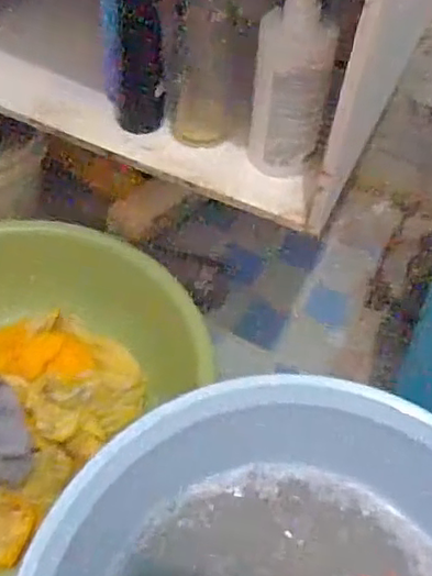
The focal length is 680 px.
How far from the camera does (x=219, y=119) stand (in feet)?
2.190

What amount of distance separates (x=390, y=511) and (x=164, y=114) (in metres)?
0.420

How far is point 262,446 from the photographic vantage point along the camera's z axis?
0.612 m

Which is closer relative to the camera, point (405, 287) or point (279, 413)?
point (279, 413)

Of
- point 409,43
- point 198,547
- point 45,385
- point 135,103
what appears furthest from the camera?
point 409,43

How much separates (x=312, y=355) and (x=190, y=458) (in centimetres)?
41.0

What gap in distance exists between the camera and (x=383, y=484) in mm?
605

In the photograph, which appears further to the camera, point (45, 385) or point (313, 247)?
point (313, 247)

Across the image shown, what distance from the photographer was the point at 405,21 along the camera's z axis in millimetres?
882

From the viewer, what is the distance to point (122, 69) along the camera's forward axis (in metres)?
0.651

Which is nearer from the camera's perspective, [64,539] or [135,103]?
[64,539]

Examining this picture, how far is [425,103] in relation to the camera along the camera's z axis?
0.983 meters

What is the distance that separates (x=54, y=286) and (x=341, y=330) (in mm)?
405

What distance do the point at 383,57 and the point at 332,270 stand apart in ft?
1.024

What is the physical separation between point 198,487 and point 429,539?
19.6 cm

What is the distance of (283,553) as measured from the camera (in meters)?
0.593

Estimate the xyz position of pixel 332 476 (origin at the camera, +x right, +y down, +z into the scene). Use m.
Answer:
(0.102, 0.162, 0.611)

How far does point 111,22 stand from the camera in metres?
0.626

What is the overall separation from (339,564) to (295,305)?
44.1 centimetres

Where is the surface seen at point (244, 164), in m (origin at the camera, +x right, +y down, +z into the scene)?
(0.029, -0.125, 0.681)

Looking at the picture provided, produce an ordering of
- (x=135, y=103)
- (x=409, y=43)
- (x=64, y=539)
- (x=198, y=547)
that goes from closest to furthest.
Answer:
(x=64, y=539) < (x=198, y=547) < (x=135, y=103) < (x=409, y=43)

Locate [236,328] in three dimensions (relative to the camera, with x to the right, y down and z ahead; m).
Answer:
(0.029, 0.054, 0.954)

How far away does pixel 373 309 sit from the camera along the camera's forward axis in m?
0.996
